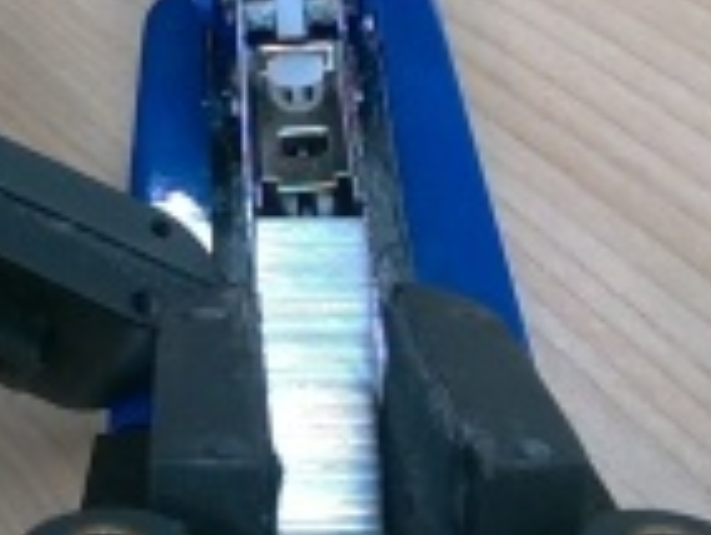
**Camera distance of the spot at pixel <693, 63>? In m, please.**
Somewhere near 0.188 m.

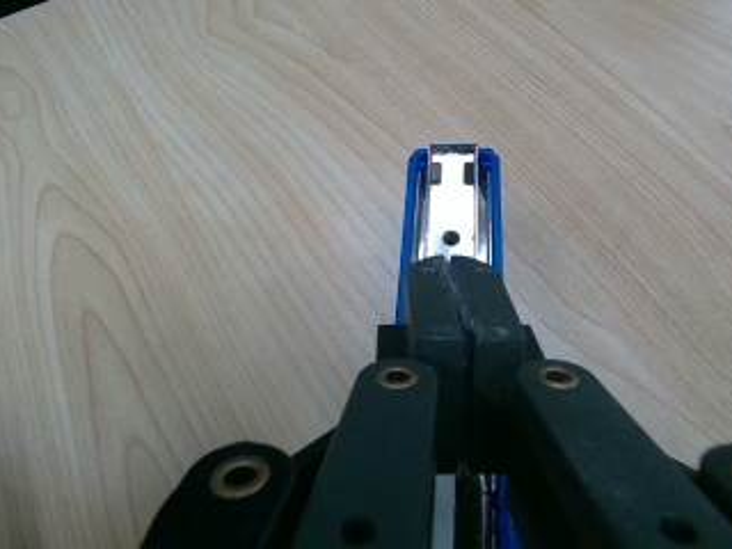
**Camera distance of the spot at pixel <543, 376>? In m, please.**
Somewhere near 0.070 m.

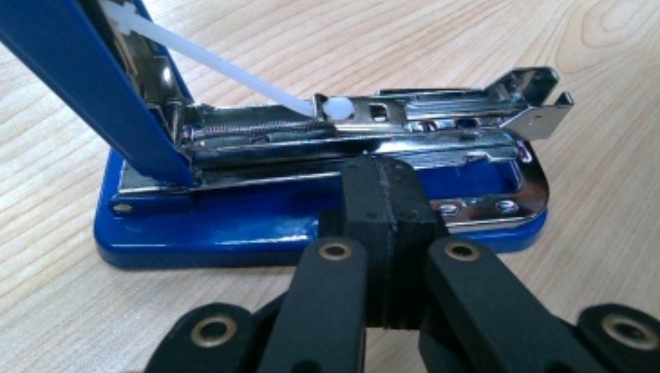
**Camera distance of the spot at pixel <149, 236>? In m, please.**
Somewhere near 0.104 m.

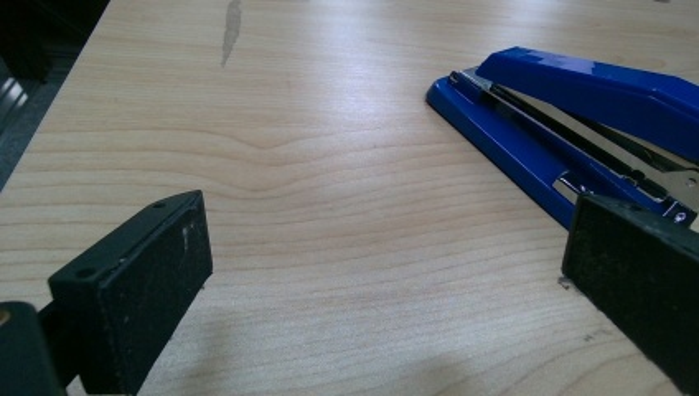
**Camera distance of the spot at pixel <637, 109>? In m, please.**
Somewhere near 0.143 m.

